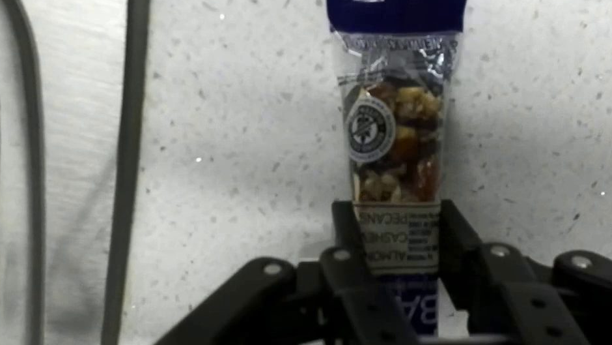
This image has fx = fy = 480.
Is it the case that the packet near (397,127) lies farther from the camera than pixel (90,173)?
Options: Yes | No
No
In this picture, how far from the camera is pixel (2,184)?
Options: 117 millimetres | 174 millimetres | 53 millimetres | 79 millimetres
174 millimetres
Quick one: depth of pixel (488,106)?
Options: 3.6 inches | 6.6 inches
6.6 inches
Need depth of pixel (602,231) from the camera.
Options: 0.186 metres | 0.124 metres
0.186 metres
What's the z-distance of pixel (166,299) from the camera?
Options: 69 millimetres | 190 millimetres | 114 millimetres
190 millimetres
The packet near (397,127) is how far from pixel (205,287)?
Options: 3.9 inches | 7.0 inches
3.9 inches
